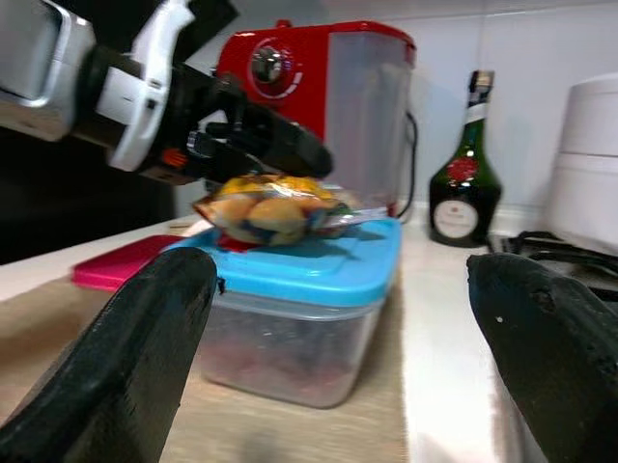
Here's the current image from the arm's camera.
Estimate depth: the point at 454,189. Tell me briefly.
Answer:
Its depth is about 525 millimeters.
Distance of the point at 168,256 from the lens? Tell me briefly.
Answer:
86 millimeters, roughly.
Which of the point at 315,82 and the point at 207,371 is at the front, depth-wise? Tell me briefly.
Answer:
The point at 207,371, by the look of it.
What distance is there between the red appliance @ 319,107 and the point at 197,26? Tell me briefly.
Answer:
Straight line: 279 millimeters.
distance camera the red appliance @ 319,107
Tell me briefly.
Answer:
It's roughly 479 millimeters from the lens.
